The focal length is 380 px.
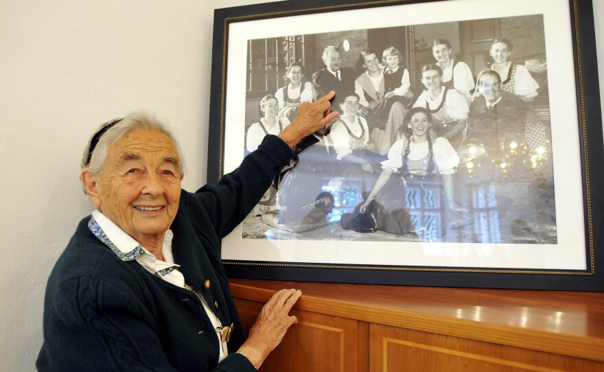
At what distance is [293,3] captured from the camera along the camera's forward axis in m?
1.46

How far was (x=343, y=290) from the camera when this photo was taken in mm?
1222

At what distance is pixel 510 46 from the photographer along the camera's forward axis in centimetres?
125

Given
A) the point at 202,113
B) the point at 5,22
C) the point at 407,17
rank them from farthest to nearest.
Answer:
the point at 202,113 → the point at 407,17 → the point at 5,22

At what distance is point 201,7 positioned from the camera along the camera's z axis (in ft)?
5.51

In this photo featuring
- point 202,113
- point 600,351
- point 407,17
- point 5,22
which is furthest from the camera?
point 202,113

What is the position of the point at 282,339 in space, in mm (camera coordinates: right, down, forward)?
(-63, 490, 1204)

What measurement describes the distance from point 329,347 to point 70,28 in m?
1.31

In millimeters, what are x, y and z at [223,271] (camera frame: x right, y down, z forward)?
(-261, 284, 1254)

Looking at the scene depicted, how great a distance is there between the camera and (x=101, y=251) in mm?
910

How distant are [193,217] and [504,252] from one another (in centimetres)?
101

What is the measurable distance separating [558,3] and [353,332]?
1234 mm

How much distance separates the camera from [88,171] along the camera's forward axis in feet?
3.41

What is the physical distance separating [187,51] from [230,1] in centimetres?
33

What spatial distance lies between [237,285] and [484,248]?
832 millimetres

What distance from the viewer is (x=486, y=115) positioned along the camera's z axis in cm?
123

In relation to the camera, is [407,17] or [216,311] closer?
[216,311]

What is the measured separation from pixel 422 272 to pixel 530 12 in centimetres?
93

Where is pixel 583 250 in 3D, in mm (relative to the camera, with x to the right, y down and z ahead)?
(851, 194, 1141)

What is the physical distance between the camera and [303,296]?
117 centimetres

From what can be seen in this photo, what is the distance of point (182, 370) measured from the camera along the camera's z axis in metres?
0.96

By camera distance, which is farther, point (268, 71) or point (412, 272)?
point (268, 71)

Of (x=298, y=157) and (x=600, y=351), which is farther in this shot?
(x=298, y=157)
